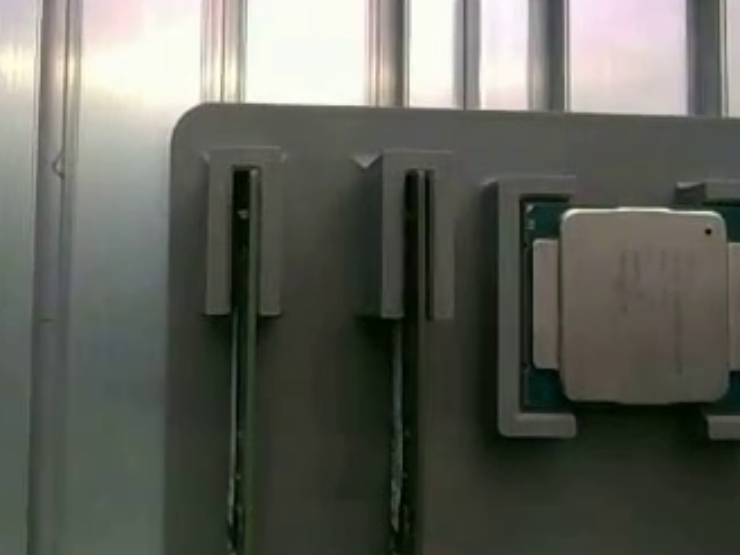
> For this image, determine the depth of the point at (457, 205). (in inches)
8.3 in
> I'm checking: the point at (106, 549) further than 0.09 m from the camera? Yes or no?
Yes
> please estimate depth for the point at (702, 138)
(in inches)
8.9 in
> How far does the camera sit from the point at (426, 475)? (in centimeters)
20.7 cm
